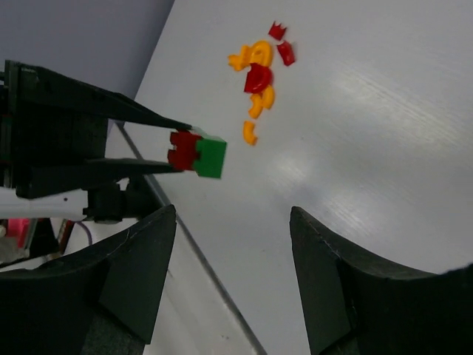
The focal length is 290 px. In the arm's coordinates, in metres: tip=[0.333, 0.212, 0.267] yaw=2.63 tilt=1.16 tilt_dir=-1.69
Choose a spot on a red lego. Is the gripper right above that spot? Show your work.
Red lego: at (181, 157)
Where the gripper would land: (385, 213)
Offset right in the image ~ -0.094 m
Offset up in the image ~ 0.047 m
Image right, in the arm's axes = (cos(yaw), sin(yaw)) = (cos(2.63), sin(2.63)) = (-0.872, 0.490)
Image up, in the arm's axes = (-sin(yaw), cos(yaw)) = (-0.490, -0.872)
Move = offset right * image right + offset up * image up = -0.094 * (-0.872, 0.490) + 0.047 * (-0.490, -0.872) = (0.059, -0.087) m
Target = tip + move = (0.333, 0.212) + (0.059, -0.087) = (0.392, 0.125) m
Distance to move = sqrt(0.059**2 + (-0.087)**2) = 0.105 m
Lined up (within 0.02 m)? 0.105 >= 0.02, so no
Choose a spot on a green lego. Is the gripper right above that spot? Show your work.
Green lego: at (211, 148)
Where the gripper would land: (385, 213)
Offset right in the image ~ -0.068 m
Offset up in the image ~ 0.052 m
Image right, in the arm's axes = (cos(yaw), sin(yaw)) = (cos(2.63), sin(2.63)) = (-0.872, 0.490)
Image up, in the arm's axes = (-sin(yaw), cos(yaw)) = (-0.490, -0.872)
Move = offset right * image right + offset up * image up = -0.068 * (-0.872, 0.490) + 0.052 * (-0.490, -0.872) = (0.034, -0.079) m
Target = tip + move = (0.333, 0.212) + (0.034, -0.079) = (0.367, 0.133) m
Distance to move = sqrt(0.034**2 + (-0.079)**2) = 0.086 m
Lined up (within 0.02 m)? 0.086 >= 0.02, so no
